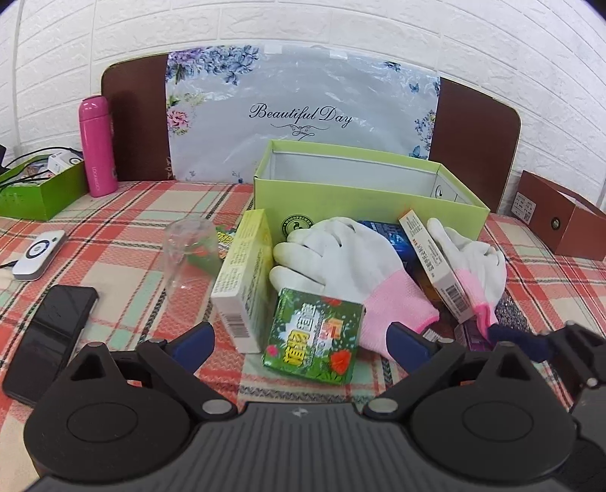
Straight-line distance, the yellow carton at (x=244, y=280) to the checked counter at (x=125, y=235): 239 millimeters.
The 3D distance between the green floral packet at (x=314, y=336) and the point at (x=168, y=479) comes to 163 millimeters.
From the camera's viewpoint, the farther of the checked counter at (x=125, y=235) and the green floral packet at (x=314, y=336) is the checked counter.
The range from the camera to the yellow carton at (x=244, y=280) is 195 millimeters.
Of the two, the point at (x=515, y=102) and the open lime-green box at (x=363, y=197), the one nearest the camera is the open lime-green box at (x=363, y=197).
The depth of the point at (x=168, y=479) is 35 millimeters.
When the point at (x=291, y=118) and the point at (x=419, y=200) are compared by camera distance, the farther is the point at (x=291, y=118).
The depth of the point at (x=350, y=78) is 395 millimeters.
